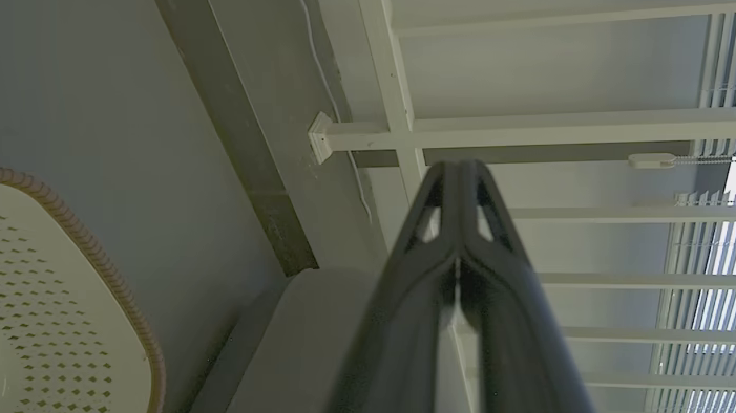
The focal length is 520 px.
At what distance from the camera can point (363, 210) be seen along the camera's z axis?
117.2 centimetres

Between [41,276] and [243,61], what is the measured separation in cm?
38.3

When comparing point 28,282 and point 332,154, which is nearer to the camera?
point 28,282

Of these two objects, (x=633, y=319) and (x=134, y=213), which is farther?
(x=633, y=319)

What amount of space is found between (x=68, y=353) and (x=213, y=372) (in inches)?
9.90

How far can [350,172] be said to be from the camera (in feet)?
3.602

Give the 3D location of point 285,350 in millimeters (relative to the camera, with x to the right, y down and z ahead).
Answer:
(-102, 181, 691)

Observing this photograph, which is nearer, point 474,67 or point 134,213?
point 134,213

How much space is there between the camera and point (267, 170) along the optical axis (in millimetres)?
818

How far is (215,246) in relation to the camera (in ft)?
2.598

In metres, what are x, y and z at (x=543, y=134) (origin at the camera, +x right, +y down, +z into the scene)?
(0.290, -0.118, 0.809)

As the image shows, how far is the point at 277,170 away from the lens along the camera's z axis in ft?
2.672

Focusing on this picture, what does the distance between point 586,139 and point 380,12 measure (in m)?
0.390

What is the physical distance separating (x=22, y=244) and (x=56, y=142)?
166 mm

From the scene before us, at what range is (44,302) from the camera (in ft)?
1.539

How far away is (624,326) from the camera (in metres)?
1.271

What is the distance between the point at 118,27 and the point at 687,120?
2.640 feet

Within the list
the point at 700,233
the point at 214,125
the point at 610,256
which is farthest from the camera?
the point at 610,256

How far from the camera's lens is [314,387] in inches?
25.24

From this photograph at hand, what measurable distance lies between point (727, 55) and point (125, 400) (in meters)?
0.955

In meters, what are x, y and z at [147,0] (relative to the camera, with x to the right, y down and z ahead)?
(-0.274, -0.259, 0.648)

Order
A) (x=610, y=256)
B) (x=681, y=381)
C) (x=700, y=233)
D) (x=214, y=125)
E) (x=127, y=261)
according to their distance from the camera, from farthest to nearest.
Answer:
1. (x=681, y=381)
2. (x=610, y=256)
3. (x=700, y=233)
4. (x=214, y=125)
5. (x=127, y=261)

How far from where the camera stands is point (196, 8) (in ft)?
2.142
